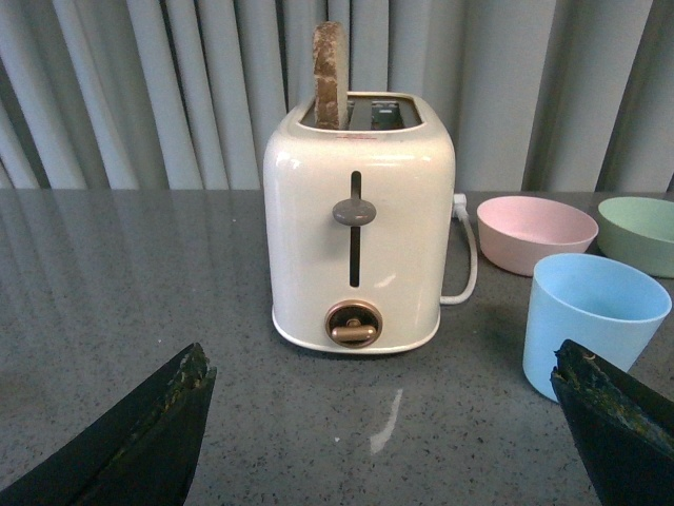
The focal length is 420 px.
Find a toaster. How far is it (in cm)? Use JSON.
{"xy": [359, 195], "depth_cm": 24.6}
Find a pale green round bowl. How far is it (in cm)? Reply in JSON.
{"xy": [635, 236], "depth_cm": 40.6}
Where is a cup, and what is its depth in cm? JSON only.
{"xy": [593, 300], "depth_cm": 30.1}
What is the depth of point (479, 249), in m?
0.465
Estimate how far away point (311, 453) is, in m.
0.249
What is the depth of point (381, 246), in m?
0.263
